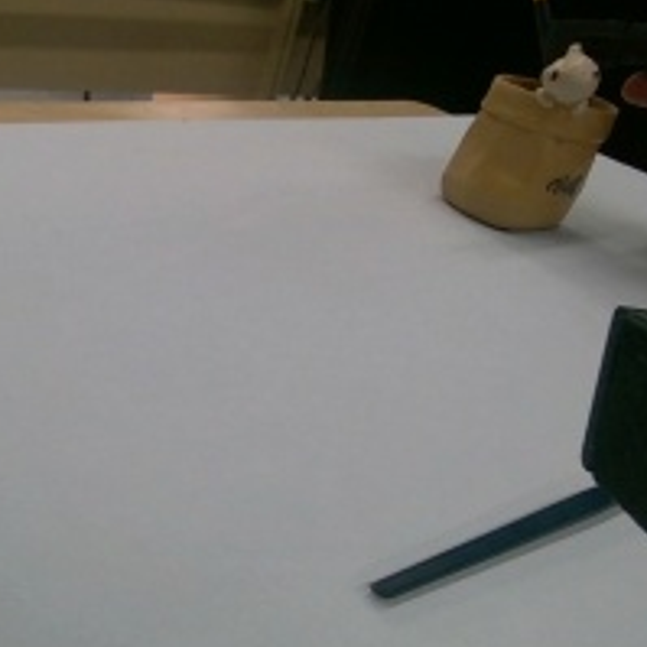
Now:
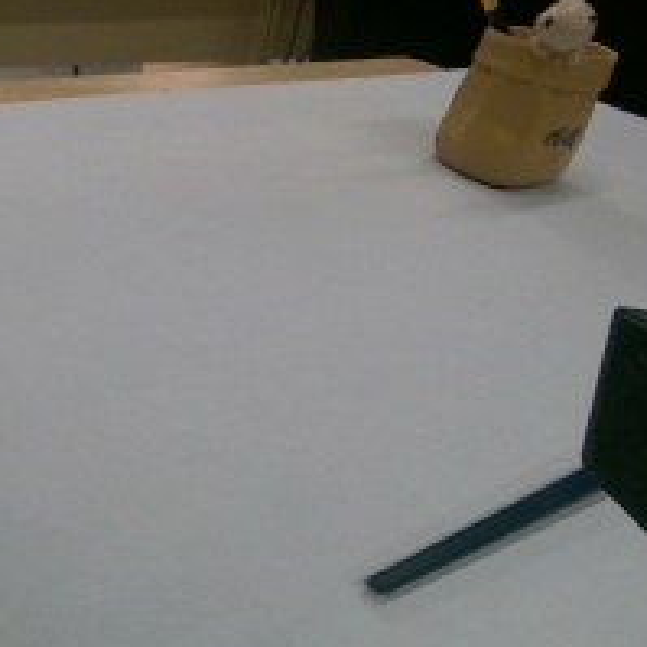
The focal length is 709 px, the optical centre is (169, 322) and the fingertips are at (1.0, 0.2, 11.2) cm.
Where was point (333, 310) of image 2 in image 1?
[340, 336]
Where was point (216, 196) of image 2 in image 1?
[229, 223]
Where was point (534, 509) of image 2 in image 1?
[536, 527]
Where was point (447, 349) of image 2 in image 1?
[450, 377]
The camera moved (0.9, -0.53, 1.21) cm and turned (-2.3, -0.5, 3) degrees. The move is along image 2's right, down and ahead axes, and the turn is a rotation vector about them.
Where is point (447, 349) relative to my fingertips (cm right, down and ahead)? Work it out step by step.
In image 1: (450, 377)
Lens distortion: small
Without the rotation = (450, 377) rotated by (2.3, 0.5, -3) degrees = (458, 334)
Disparity in y = 334 − 349 = -15 px
Pixels from centre = 334 − 322 = 12 px
Depth = (focal length × move down − pixels from centre × move ahead) ÷ disparity = (709 × (-0.53) − 12 × 1.21) ÷ (-15) = (-375.77 − 14.52) ÷ (-15) = -390.29 ÷ (-15) = 26.0 cm
Right of the camera = (x − centre x) × depth ÷ focal length = (447 − 169) × 26.0 ÷ 709 = 10.2 cm
Down from the camera = (y − centre y) × depth ÷ focal length = (349 − 322) × 26.0 ÷ 709 = 1.0 cm
Offset = (right, down, depth) − fingertips = (10.2, 1.0, 26.0) − (1.0, 0.2, 11.2) = (9.2, 0.8, 14.8) cm
If I closed now, would that point be between the fingertips? no
